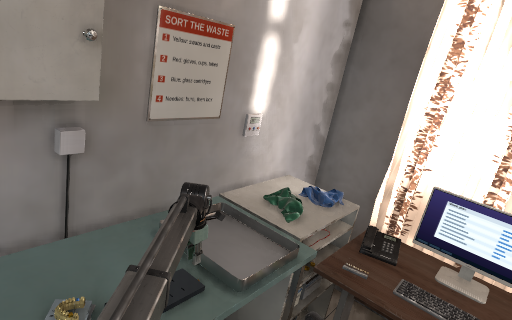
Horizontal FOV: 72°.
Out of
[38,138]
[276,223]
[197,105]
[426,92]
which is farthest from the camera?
[426,92]

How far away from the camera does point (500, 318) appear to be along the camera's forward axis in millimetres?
1542

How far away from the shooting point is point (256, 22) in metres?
1.640

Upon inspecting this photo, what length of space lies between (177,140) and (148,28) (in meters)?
0.470

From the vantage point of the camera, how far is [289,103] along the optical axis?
208.6 centimetres

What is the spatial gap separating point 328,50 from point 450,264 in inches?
57.26

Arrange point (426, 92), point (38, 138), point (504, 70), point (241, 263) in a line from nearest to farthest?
point (38, 138)
point (241, 263)
point (504, 70)
point (426, 92)

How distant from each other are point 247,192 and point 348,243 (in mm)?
619

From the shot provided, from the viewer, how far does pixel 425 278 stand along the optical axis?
5.698 feet

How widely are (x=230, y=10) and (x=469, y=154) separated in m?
1.445

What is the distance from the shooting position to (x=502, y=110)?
1.763m

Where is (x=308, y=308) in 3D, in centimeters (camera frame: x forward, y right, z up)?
(234.6, 35.0, -98.9)

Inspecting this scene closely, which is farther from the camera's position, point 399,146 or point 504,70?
point 399,146

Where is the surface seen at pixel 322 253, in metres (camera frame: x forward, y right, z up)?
(2.047, 0.387, -0.544)

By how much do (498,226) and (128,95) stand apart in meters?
1.686

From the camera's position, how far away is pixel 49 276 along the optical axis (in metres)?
1.036

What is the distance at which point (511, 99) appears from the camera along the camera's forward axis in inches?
68.65

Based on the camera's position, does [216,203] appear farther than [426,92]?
No

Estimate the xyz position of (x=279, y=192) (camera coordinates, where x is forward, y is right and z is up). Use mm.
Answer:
(1894, 126, -175)

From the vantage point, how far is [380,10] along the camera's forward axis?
2281 mm

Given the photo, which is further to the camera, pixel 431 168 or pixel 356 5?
pixel 356 5

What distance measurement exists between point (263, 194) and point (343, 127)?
945 millimetres

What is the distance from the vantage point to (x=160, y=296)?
1.965 ft
